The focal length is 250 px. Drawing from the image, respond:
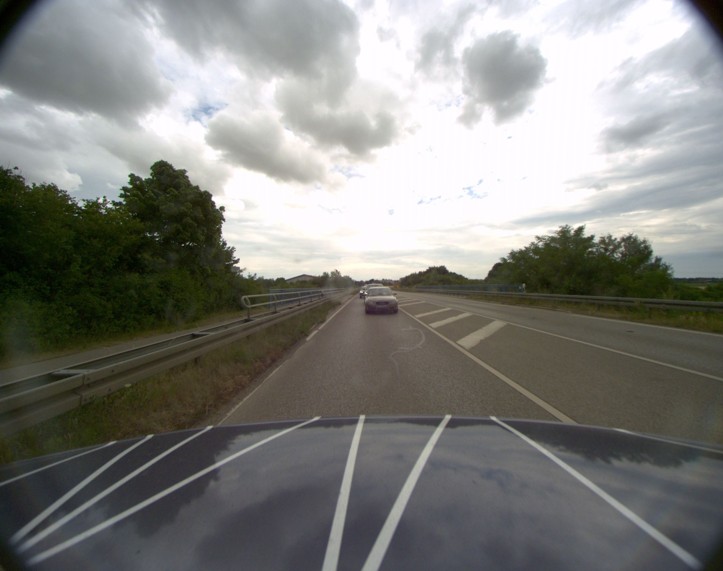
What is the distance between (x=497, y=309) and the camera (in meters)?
15.1

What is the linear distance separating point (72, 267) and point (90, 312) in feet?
4.85

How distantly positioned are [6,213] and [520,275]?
25114mm

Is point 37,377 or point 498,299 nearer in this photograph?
point 37,377

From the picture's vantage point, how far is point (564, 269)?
15.7m

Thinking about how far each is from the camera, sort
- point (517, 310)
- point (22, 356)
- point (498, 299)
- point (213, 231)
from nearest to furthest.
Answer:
point (22, 356) < point (213, 231) < point (517, 310) < point (498, 299)

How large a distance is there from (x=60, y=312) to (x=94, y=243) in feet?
8.30

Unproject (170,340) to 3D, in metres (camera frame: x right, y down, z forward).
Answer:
(-6.13, 1.65, 8.07)

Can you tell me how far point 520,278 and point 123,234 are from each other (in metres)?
21.7

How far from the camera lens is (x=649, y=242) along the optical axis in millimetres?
15457

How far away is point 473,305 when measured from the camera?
18.0 m

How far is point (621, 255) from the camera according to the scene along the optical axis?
55.8ft

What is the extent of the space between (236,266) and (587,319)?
17.6m

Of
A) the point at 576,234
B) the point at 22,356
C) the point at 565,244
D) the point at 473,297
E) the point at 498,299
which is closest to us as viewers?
the point at 22,356

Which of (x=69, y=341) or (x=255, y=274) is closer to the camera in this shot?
(x=69, y=341)

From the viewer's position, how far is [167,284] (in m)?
10.1

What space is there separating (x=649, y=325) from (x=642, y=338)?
262 centimetres

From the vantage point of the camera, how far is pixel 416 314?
44.2ft

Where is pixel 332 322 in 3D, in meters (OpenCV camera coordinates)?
(-1.40, 1.57, 11.80)

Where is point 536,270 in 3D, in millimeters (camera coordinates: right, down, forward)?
(11998, -1258, 17571)

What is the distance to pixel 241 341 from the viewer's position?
17.6ft

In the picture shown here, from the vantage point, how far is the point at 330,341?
761 centimetres

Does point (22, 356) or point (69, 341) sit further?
point (69, 341)
